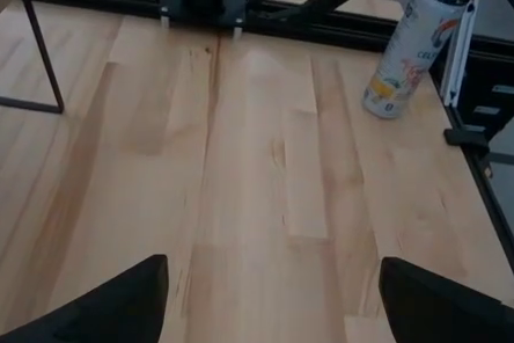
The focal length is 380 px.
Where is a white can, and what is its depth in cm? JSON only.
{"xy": [431, 17], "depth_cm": 39.1}
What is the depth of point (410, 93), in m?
0.47
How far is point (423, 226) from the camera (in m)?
0.41
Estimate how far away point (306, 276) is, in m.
0.35
